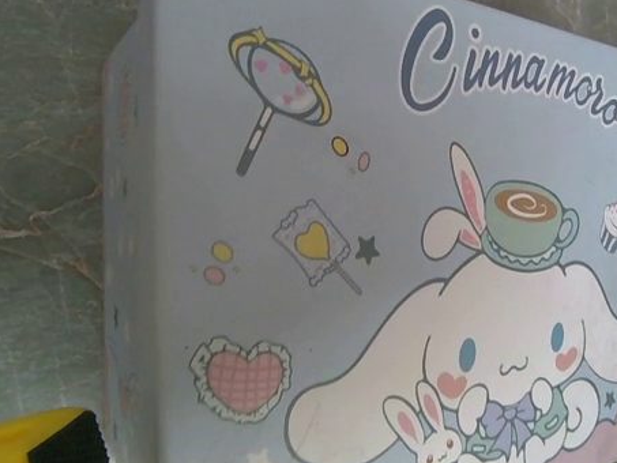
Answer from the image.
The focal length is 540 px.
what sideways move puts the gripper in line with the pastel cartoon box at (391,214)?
0.2 in right
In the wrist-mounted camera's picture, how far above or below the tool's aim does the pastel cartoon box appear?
1.0 in up
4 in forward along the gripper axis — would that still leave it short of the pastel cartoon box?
Nope
